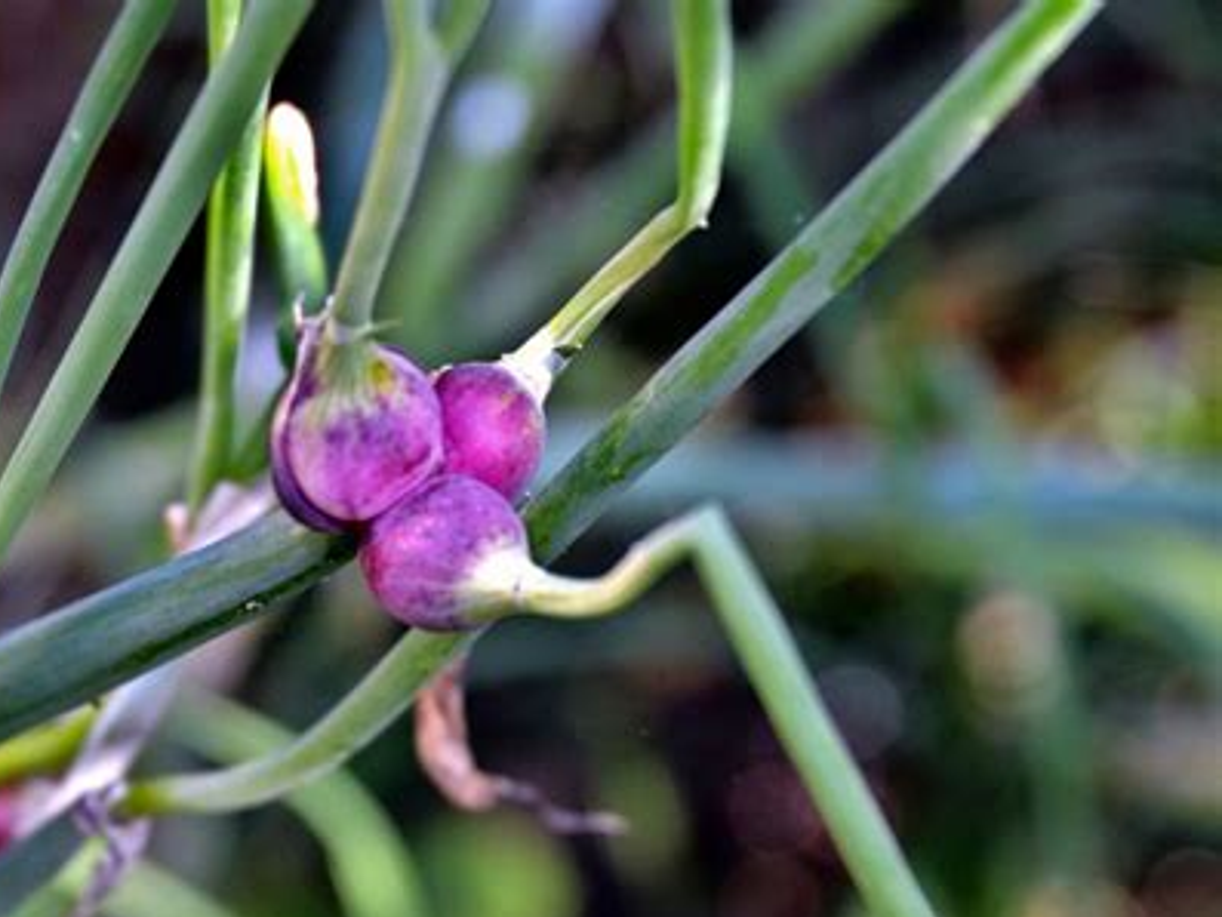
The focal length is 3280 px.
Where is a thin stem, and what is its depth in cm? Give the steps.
Location: (309, 743)
Opposite edges: (124, 813), (469, 641)
Size in pixels = √((469 - 124)² + (813 - 641)²) = 385 px
Real size ≈ 3.4 cm
Distance from the camera = focal length · real size / size in pixels = 3280 · 3.4 / 385 = 29.0 cm
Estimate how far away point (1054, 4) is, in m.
0.24
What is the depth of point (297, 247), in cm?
31.8
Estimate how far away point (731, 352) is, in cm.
25.6
